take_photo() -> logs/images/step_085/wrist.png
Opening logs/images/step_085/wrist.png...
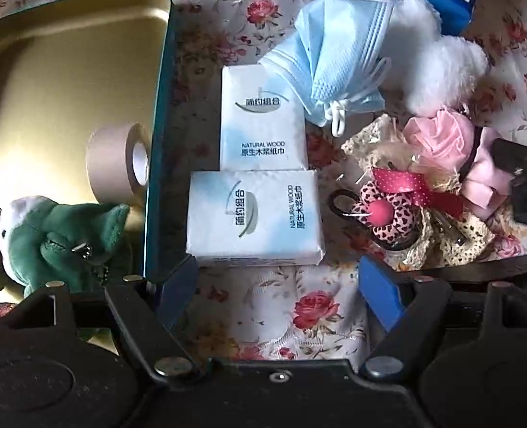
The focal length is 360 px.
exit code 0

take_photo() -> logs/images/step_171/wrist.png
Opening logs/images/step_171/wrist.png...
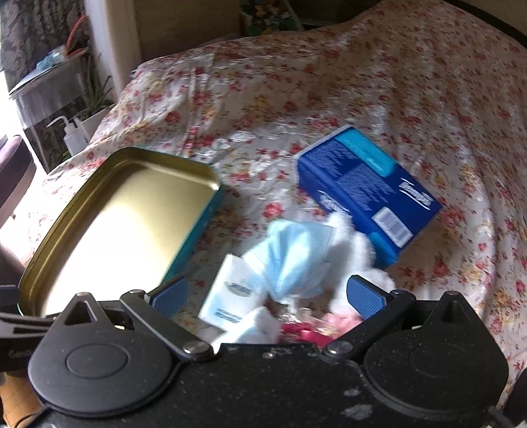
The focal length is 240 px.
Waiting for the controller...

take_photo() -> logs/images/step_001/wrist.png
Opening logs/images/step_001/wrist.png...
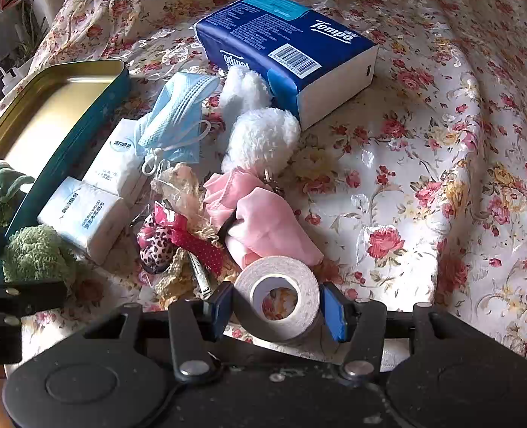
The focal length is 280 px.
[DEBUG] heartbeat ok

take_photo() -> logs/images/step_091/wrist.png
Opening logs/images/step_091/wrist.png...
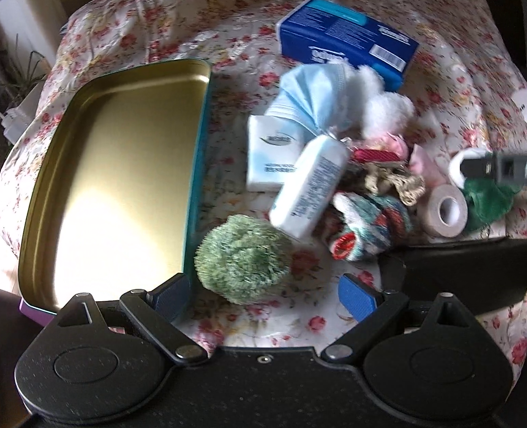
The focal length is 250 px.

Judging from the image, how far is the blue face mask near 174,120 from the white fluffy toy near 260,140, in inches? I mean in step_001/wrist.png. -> Estimated: 2.7 inches.
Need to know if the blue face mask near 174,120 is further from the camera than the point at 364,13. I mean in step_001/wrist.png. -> No.
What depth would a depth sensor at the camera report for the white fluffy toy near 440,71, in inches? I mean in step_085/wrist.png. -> Depth: 7.5 inches.
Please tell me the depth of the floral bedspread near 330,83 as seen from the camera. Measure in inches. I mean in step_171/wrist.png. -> Its depth is about 18.6 inches.
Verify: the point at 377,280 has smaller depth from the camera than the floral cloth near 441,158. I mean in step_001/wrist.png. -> Yes.
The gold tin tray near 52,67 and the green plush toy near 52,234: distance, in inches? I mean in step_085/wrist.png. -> About 6.9 inches, straight-line.
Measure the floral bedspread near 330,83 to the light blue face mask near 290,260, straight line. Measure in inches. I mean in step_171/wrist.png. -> It comes to 17.0 inches.
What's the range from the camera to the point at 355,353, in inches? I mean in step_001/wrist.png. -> I'd say 2.4 inches.
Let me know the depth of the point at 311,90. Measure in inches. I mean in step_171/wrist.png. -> The point at 311,90 sits about 17.2 inches away.
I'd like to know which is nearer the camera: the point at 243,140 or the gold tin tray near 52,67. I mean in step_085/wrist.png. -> The point at 243,140, it seems.
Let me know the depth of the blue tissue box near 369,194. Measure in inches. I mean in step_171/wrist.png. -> Looks like 9.4 inches.
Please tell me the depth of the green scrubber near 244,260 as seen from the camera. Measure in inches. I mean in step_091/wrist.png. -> Looks like 6.2 inches.
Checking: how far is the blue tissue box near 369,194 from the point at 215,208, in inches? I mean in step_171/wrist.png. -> Best guess: 7.0 inches.
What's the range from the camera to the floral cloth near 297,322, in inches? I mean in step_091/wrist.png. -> The depth is 7.2 inches.
